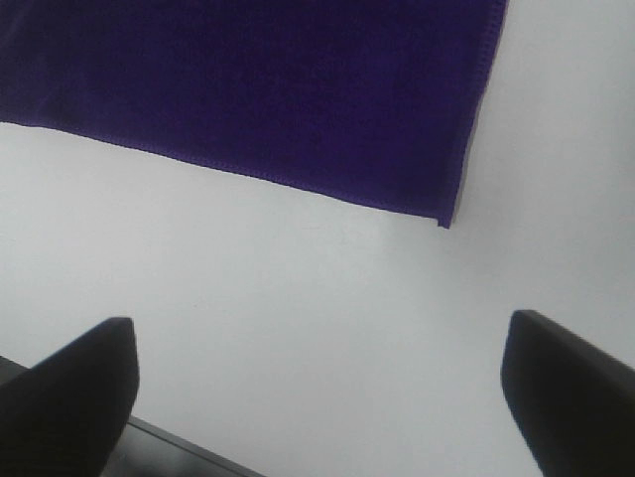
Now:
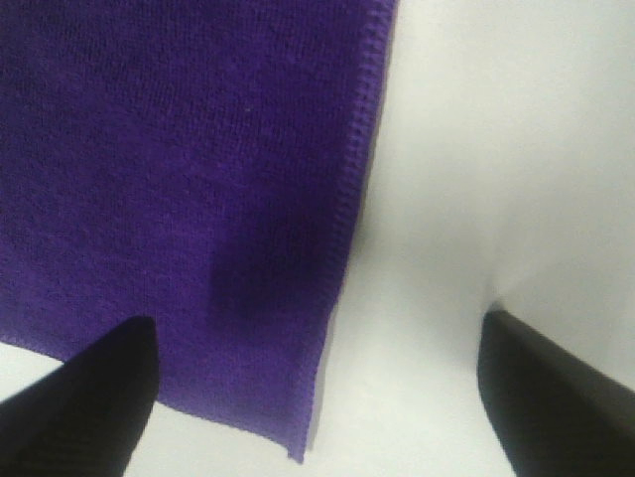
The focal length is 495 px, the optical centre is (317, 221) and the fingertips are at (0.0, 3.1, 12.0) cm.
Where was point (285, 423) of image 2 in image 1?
[438, 198]
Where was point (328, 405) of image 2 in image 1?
[470, 182]
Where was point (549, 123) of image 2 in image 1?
out of view
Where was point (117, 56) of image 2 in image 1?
out of view
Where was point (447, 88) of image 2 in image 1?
out of view
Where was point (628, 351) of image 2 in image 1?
out of view
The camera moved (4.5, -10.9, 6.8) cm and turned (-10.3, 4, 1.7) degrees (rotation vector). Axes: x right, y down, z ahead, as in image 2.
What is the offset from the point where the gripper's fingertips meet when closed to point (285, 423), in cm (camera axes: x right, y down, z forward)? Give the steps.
In image 1: (438, 198)
Lens distortion: small
Corrected for the turn = (438, 198) rotated by (10.3, -4, -1.7) degrees = (402, 105)
Shift in y = 105 - 423 = -318 px
Pixels from centre = 105 - 221 = -116 px
Depth = (focal length * move down - pixels from centre * move ahead) / shift = (495 * (-10.9) - (-116) * 6.8) / (-318) = (-5395.5 - (-788.8)) / (-318) = -4606.7 / (-318) = 14.5 cm
Right of the camera = (x - centre x) * depth / focal length = (285 - 317) * 14.5 / 495 = -0.9 cm
Down from the camera = (y - centre y) * depth / focal length = (423 - 221) * 14.5 / 495 = 5.9 cm
Offset = (right, down, depth) - fingertips = (-0.9, 5.9, 14.5) - (0.0, 3.1, 12.0) = (-0.9, 2.8, 2.5) cm
Between the fingers? no
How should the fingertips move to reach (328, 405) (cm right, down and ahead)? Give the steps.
In image 1: (470, 182)
Lens distortion: small
Corrected for the turn = (470, 182) rotated by (10.3, -4, -1.7) degrees = (434, 88)
Shift in y = 88 - 405 = -317 px
Pixels from centre = 88 - 221 = -133 px
Depth = (focal length * move down - pixels from centre * move ahead) / shift = (495 * (-10.9) - (-133) * 6.8) / (-317) = (-5395.5 - (-904.4)) / (-317) = -4491.1 / (-317) = 14.2 cm
Right of the camera = (x - centre x) * depth / focal length = (328 - 317) * 14.2 / 495 = 0.3 cm
Down from the camera = (y - centre y) * depth / focal length = (405 - 221) * 14.2 / 495 = 5.3 cm
Offset = (right, down, depth) - fingertips = (0.3, 5.3, 14.2) - (0.0, 3.1, 12.0) = (0.3, 2.2, 2.2) cm
Between the fingers? no
